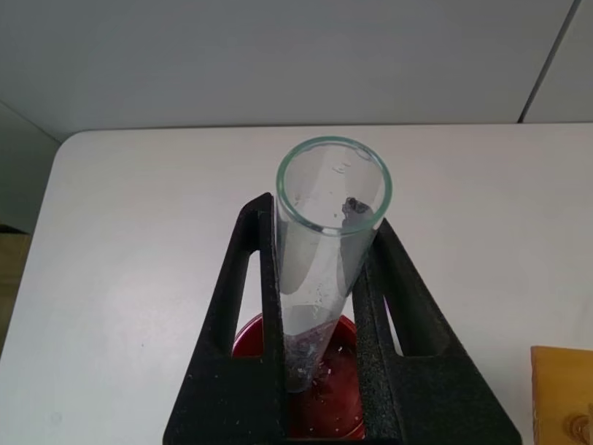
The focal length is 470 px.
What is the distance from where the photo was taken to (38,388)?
35.8cm

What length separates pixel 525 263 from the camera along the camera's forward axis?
322mm

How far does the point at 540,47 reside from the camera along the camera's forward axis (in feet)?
0.90

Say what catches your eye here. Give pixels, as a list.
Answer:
- slim clear glass blue tube (327, 253)

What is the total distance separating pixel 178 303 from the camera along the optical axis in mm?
360

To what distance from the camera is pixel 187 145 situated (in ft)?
1.33

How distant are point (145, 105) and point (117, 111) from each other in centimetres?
3.3

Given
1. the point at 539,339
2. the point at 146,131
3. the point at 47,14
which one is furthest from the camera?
the point at 146,131

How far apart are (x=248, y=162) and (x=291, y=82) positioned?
85mm

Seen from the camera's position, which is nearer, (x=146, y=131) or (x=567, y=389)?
(x=567, y=389)

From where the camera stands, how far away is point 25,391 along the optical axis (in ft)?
1.18

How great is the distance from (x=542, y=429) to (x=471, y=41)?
0.23 metres

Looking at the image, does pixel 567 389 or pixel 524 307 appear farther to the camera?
pixel 524 307

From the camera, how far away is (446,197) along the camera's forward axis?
1.138ft

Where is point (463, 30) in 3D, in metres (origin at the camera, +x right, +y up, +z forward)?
(0.091, 0.106, 0.264)

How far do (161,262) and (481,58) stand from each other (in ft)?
0.88

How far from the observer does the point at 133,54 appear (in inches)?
12.15

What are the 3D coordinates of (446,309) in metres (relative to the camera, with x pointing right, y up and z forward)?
(0.101, -0.059, 0.322)
